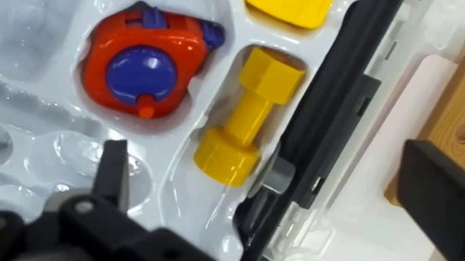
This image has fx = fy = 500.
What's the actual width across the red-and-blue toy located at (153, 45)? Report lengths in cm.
5.1 centimetres.
